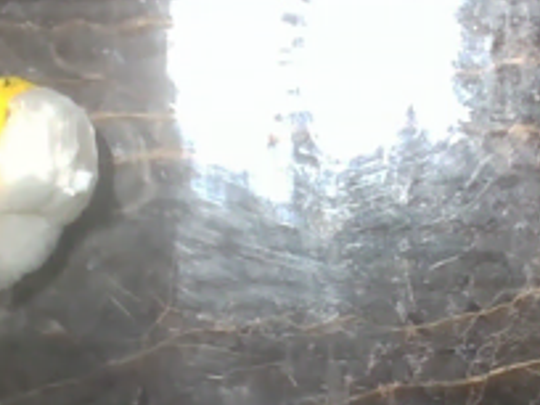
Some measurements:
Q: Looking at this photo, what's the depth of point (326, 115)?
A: 16.7 inches
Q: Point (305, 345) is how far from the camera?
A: 16.6 inches
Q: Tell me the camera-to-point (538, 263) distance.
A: 16.4 inches
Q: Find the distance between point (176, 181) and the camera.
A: 16.8 inches
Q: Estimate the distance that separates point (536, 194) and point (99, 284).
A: 6.2 inches
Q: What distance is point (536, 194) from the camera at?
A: 16.4 inches
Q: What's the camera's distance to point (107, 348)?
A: 16.9 inches
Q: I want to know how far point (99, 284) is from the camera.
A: 16.9 inches
